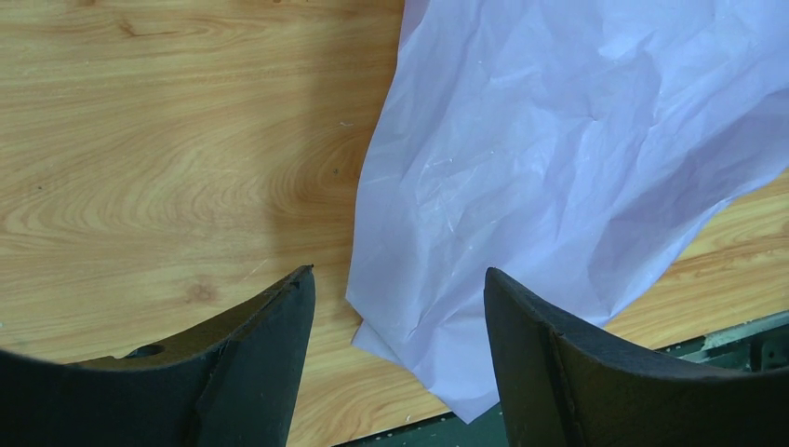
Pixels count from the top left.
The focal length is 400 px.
[INFO] L/R of the paper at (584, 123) w.r.t. gripper: right
[INFO] the paper distance along gripper axis: 9 centimeters
